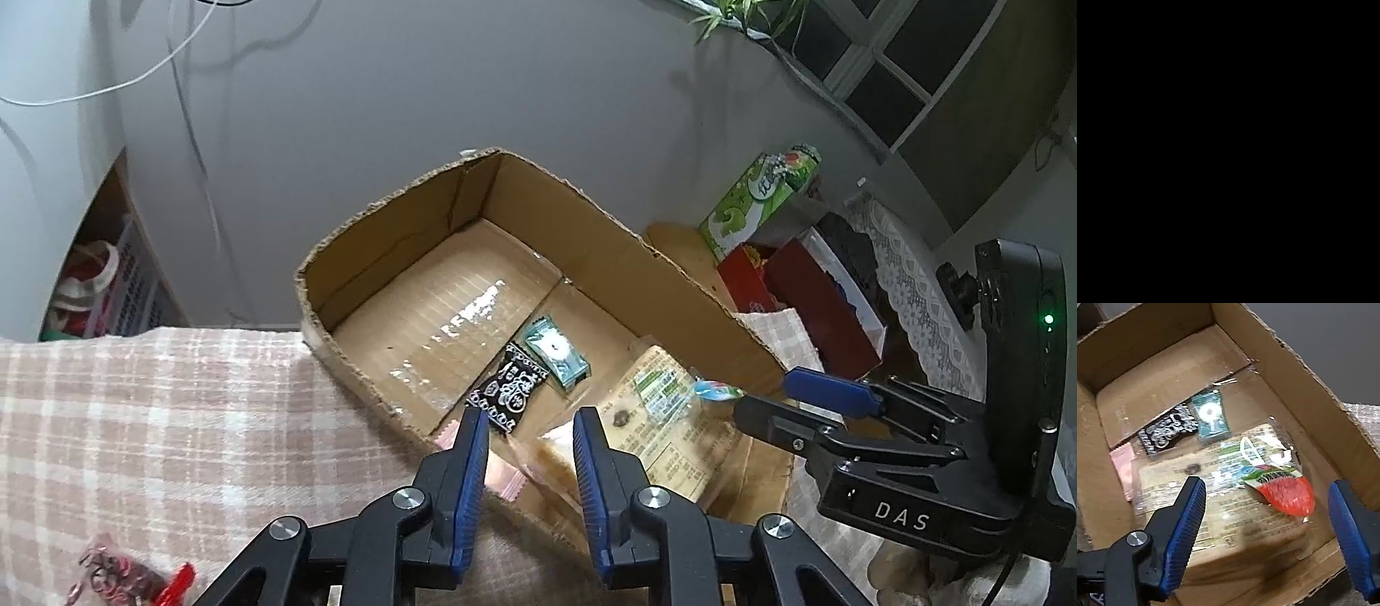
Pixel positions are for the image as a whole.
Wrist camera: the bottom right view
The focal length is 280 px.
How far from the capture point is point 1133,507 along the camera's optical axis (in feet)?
0.719

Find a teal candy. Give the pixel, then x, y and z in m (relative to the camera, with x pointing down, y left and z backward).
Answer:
[1213,415], at (-0.032, 0.013, -0.233)

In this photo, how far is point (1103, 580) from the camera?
74mm

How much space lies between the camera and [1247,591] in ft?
0.600

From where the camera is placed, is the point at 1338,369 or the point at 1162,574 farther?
the point at 1338,369

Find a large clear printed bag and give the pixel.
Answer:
[1217, 513]

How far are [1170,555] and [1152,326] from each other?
23.8cm

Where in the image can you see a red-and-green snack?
[1286,492]

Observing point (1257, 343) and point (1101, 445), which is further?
point (1101, 445)

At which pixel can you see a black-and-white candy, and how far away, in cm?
(1167,431), 23.5 cm

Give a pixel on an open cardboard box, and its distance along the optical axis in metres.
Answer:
(1354, 422), 0.150 metres

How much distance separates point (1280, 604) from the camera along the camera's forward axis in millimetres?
128

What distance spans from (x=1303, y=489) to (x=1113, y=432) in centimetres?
17.9

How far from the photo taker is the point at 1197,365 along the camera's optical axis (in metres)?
0.257

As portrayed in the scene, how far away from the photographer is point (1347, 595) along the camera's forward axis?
0.565 feet

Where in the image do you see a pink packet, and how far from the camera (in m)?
(1123,467), 0.234 m

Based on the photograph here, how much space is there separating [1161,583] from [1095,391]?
25.4 cm

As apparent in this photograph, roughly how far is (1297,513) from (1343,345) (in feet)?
2.002

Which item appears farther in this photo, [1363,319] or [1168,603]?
[1363,319]

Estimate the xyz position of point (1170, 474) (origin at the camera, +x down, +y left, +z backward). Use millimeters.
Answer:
(14, 39, -189)

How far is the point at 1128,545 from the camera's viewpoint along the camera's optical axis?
0.079m

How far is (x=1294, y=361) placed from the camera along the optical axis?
0.578 ft

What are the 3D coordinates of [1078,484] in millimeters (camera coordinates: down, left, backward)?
(24, 105, -176)
